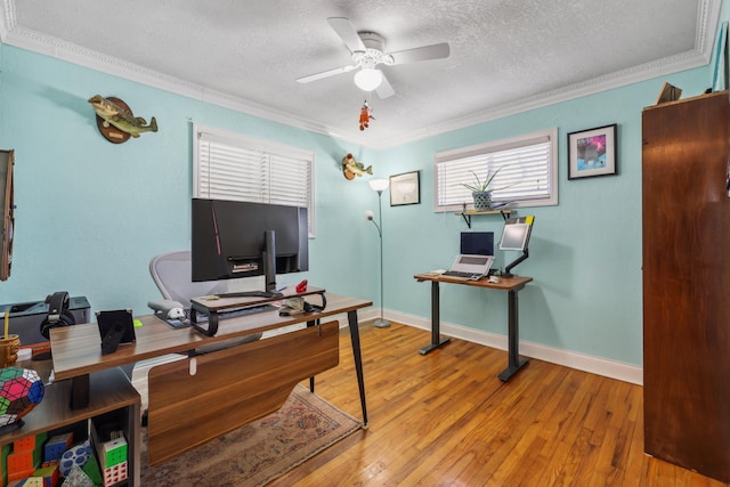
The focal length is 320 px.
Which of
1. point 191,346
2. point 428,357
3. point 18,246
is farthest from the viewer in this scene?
point 428,357

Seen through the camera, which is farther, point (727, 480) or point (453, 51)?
point (453, 51)

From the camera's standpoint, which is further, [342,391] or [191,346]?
[342,391]

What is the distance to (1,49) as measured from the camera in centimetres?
199

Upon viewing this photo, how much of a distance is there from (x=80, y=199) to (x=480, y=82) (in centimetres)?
320

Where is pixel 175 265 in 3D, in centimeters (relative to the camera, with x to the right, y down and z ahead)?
(-129, 15, 216)

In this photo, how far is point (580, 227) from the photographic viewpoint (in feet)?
8.95

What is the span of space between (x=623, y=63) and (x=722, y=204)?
4.88 feet

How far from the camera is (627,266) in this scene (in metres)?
2.50

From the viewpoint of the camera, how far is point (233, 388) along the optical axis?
142cm

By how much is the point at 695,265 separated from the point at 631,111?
155cm

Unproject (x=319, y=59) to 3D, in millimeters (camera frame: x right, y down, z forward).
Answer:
(-332, -1351, 2336)

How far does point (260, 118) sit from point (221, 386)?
267cm

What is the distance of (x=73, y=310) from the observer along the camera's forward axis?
1915 mm

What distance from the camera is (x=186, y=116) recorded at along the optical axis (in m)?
2.75

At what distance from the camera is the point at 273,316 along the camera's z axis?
5.34 ft

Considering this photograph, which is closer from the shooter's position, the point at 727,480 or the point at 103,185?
the point at 727,480

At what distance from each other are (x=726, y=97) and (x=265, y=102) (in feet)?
10.5

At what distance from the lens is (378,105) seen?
3145 millimetres

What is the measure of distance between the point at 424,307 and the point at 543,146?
2125 mm

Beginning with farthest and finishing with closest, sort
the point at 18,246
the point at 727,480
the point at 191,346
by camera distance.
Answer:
the point at 18,246
the point at 727,480
the point at 191,346

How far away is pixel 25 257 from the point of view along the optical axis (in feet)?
6.76

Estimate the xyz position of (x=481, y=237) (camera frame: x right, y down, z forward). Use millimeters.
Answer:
(1139, -56, 3094)
